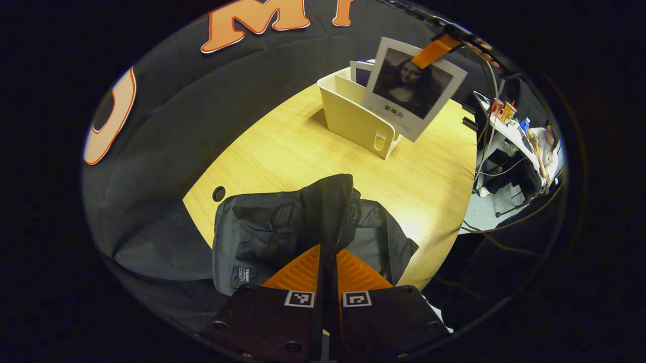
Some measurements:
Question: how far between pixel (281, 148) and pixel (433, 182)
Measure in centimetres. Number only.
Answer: 47.8

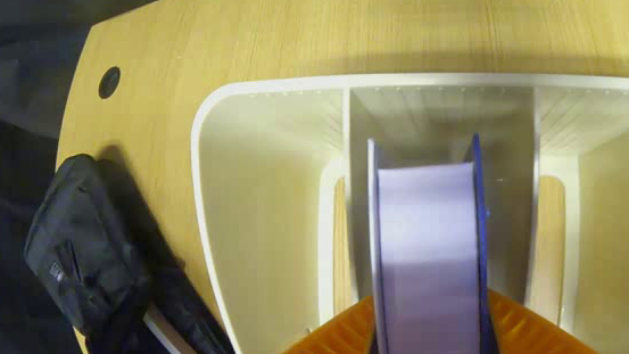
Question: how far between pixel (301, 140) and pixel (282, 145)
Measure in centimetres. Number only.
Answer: 1.7

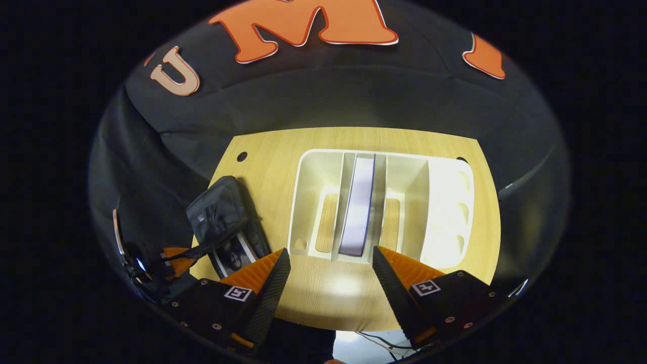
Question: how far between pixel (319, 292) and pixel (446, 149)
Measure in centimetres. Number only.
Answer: 65.0

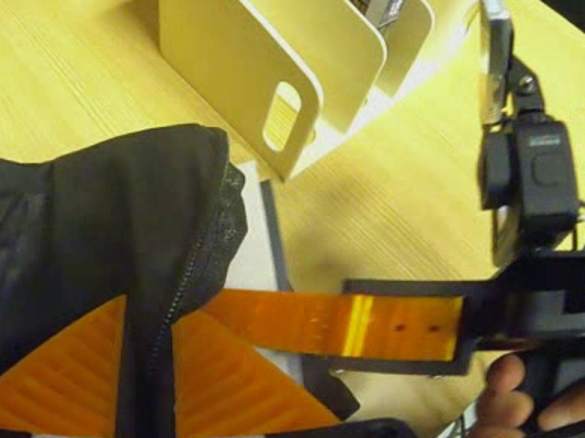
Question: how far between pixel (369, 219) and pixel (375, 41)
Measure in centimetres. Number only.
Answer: 17.8

